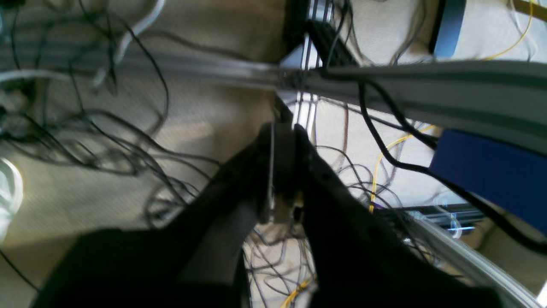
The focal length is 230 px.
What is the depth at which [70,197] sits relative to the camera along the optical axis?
0.61 metres

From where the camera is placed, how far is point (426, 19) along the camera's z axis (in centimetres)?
61.3

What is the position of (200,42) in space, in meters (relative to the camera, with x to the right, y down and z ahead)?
(-0.186, -0.271, 0.553)

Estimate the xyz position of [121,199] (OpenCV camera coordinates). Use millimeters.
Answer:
(-439, 122, 647)

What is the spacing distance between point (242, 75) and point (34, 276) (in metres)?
0.83

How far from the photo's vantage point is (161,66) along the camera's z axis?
0.55 metres

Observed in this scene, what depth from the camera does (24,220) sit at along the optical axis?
60.7cm

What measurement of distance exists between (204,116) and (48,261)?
61.7 centimetres

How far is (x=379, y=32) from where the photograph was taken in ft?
1.98

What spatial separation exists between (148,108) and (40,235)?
1.559 ft

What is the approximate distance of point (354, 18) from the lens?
58.2 cm

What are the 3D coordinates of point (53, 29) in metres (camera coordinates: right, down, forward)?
(-0.484, -0.273, 0.490)

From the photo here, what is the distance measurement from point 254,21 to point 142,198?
56.1 centimetres

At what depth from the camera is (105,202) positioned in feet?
2.10

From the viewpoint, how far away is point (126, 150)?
60.9 cm

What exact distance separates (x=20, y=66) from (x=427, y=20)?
38.41 inches

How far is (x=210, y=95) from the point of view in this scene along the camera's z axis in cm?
61.3

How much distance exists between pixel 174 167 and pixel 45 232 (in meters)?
0.39
